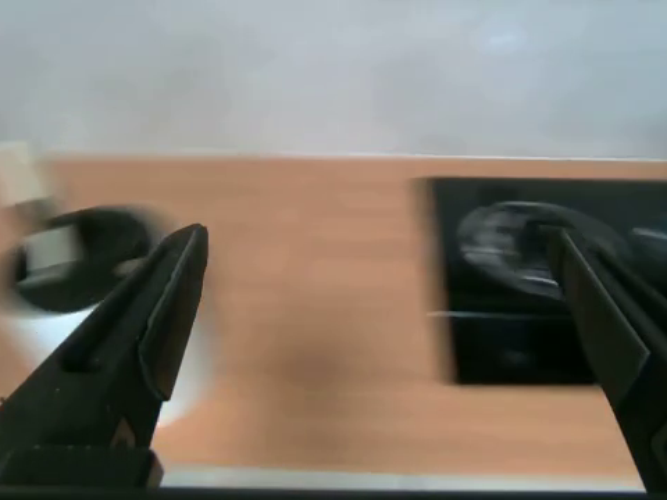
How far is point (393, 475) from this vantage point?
0.466m

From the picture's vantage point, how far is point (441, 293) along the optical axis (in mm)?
642

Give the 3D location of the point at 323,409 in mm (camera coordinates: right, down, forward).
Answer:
(-12, 183, 522)

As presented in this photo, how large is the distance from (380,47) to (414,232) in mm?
312

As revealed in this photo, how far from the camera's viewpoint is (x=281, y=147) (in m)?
0.883

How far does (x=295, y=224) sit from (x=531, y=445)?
485mm

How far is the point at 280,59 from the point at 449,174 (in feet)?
1.212

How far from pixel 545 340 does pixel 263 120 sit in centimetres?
60.6

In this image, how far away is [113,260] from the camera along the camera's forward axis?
434 mm

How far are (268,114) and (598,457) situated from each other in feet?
2.362

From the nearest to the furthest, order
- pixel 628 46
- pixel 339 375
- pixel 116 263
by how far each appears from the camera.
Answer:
pixel 116 263
pixel 339 375
pixel 628 46

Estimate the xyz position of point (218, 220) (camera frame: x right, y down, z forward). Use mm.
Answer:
(-198, -52, 788)

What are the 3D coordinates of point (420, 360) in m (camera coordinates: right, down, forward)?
(0.109, 0.139, 0.565)

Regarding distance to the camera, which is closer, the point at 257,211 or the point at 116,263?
the point at 116,263

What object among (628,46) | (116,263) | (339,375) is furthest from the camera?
(628,46)

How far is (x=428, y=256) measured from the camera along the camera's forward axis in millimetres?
703

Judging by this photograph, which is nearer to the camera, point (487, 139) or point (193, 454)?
point (193, 454)

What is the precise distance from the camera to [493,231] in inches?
28.42

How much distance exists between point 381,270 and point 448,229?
0.484 feet

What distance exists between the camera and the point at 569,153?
86.1cm

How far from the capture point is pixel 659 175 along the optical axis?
2.742 feet

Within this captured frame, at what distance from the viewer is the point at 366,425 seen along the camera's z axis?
0.504 meters

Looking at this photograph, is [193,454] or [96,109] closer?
[193,454]
